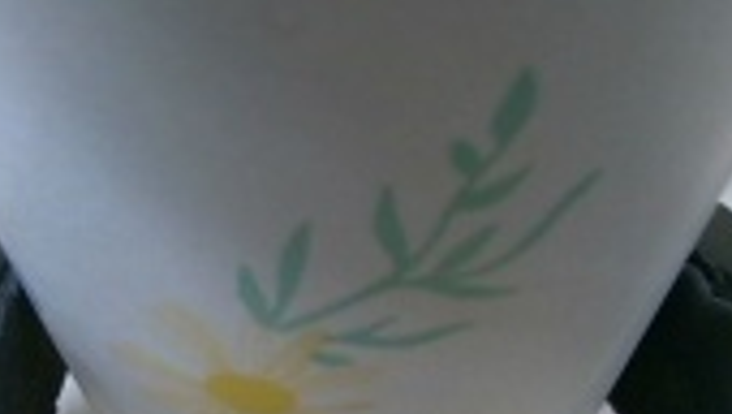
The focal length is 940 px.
how far apart the spot at pixel (320, 97) and the paper cup at (286, 84)
A rough figure will do.
=> about 2 millimeters
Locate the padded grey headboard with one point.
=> not in frame
